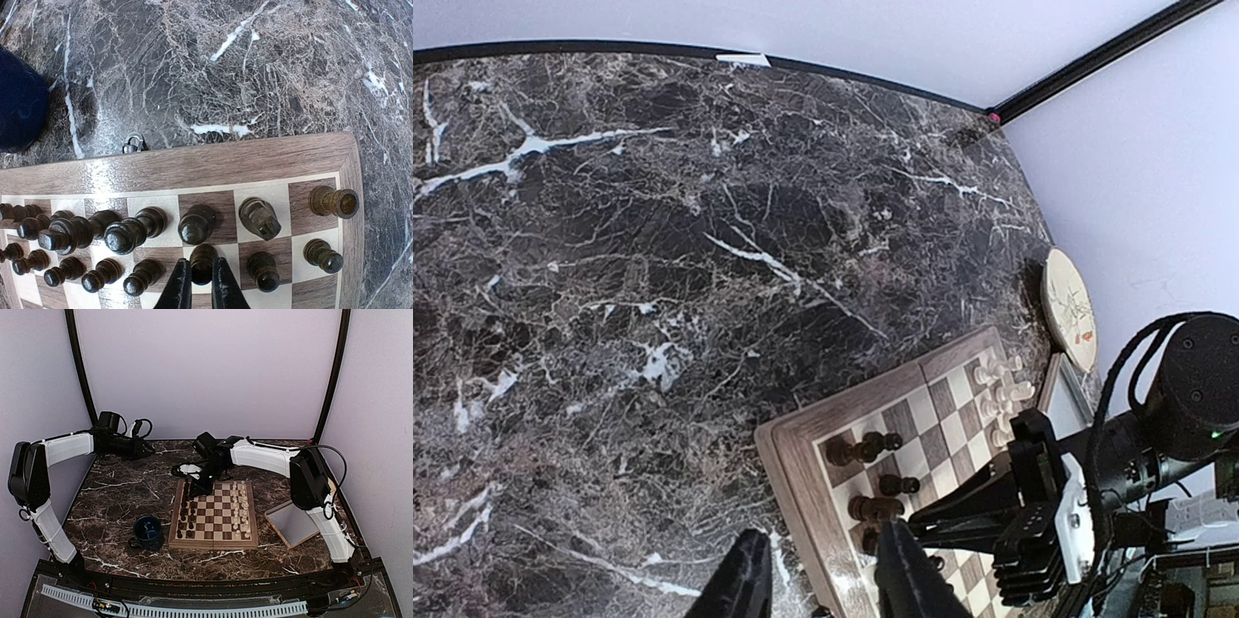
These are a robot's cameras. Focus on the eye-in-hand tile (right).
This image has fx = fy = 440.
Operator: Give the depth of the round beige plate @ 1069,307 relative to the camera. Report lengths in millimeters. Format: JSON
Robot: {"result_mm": 633}
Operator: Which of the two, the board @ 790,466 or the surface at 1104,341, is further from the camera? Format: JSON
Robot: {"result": "surface at 1104,341"}
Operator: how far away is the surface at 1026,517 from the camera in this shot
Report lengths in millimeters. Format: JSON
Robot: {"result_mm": 167}
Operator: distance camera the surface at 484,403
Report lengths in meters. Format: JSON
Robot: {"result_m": 0.179}
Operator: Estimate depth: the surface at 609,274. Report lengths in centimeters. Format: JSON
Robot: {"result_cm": 24.1}
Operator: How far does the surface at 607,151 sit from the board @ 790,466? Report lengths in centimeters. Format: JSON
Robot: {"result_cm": 23.3}
